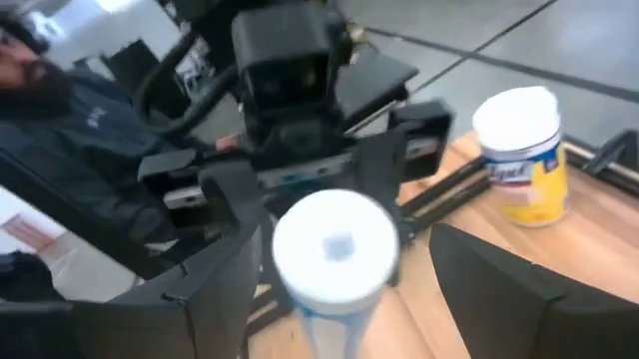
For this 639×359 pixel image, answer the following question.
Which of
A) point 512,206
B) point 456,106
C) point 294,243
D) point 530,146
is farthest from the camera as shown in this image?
point 456,106

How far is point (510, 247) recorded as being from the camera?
0.537m

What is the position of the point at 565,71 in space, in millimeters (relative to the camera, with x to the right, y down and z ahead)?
(1521, -671, 1955)

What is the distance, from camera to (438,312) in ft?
1.718

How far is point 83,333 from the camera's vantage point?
1.39 inches

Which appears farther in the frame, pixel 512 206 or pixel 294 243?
pixel 512 206

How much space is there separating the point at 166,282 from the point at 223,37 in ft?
0.616

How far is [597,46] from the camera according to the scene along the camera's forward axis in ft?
6.426

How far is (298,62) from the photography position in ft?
0.519

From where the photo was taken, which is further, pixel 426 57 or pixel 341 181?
pixel 426 57

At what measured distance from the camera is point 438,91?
8.369ft

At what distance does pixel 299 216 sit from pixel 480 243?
0.204 ft

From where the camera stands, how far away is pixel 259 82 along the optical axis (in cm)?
16.4

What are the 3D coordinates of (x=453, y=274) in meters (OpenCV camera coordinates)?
(0.039, 0.027, 0.091)

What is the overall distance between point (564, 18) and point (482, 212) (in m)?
2.589

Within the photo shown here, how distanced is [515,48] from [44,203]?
289.0 centimetres

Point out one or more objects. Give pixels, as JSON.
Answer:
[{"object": "person", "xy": [60, 111]}]

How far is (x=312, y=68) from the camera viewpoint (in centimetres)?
16.5
